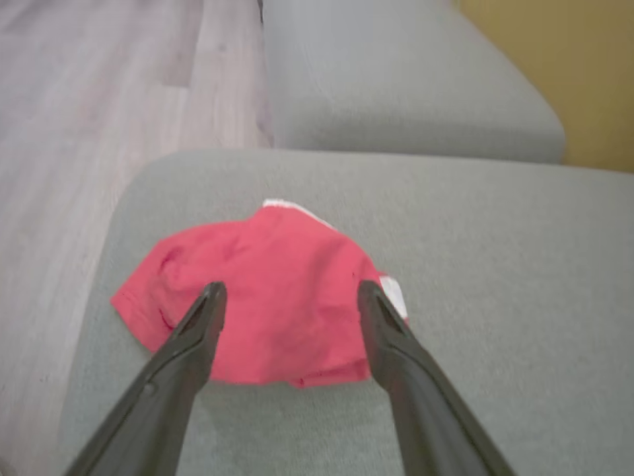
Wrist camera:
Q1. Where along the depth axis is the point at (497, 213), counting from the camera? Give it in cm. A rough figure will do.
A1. About 46 centimetres

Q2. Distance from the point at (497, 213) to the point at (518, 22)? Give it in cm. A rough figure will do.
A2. About 65 centimetres

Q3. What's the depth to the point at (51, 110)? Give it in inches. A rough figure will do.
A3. About 38 inches

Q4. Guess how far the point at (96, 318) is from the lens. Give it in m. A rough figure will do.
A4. About 0.29 metres

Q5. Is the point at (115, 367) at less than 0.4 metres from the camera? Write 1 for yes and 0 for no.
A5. 1

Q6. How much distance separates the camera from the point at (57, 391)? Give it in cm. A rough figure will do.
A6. About 52 centimetres

